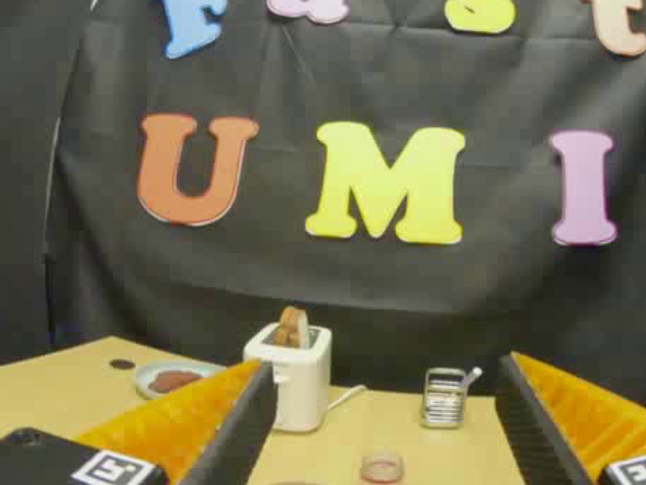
Question: Check whether the distance from the camera to the white toaster at (x=293, y=375) is below 100 cm. Return JSON.
Answer: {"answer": true}

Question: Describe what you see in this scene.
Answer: A light-coloured table holds a toaster with bread sticking out, a plate with something reddish-brown on it, and a few other small items. Behind it hangs a dark cloth decorated with large colourful letters. Orange and black gripper fingers reach in from both sides of the view.

Question: From where this photo was taken, how far away is point (x=375, y=160)? (Unit: cm) No need to be exact. Return JSON.
Answer: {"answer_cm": 104}

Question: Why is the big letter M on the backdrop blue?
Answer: It isn't blue; the M is yellow.

